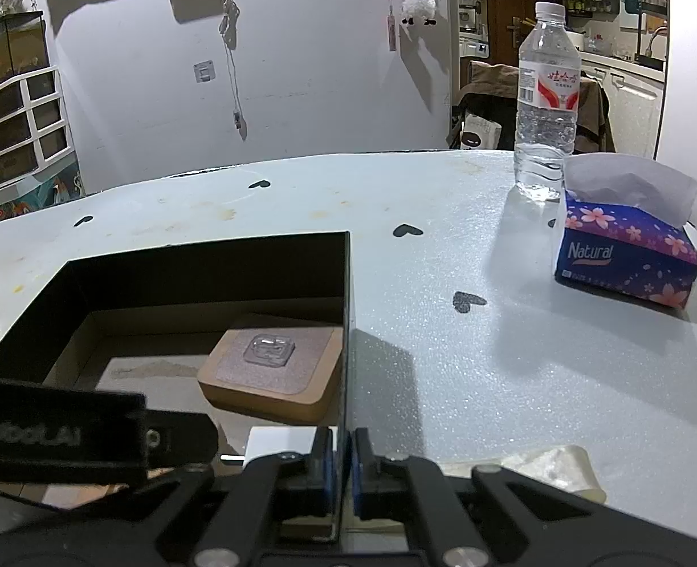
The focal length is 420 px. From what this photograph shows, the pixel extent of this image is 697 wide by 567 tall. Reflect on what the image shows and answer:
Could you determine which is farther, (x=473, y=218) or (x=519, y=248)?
(x=473, y=218)

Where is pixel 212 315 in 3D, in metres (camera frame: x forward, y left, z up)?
(0.266, 0.089, -0.020)

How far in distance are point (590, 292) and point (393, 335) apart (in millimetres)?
163

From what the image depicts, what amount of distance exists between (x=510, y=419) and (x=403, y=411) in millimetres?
57

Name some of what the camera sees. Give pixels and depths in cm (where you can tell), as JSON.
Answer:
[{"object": "tissue box", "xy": [627, 246], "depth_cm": 25.9}, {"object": "water bottle", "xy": [547, 103]}, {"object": "coaster", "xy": [273, 374], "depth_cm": 21.8}, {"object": "crumpled wrapper", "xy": [553, 471], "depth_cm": 16.0}]

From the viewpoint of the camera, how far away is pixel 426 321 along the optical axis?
0.27m

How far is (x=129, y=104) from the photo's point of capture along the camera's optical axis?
1.03 meters

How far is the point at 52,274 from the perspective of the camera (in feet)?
1.25

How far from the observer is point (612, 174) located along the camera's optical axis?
27.5cm

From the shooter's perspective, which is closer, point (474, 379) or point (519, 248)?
point (474, 379)

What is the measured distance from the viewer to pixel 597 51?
210.8 centimetres

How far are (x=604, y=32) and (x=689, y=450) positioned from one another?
3098 mm

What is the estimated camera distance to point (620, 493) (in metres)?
0.15

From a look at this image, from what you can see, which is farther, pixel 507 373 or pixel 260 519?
pixel 507 373

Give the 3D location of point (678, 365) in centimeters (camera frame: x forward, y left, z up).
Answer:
(21.7, -22.2, -4.7)

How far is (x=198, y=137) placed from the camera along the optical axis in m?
1.11

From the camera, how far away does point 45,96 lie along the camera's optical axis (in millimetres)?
897

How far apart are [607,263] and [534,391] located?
0.426ft
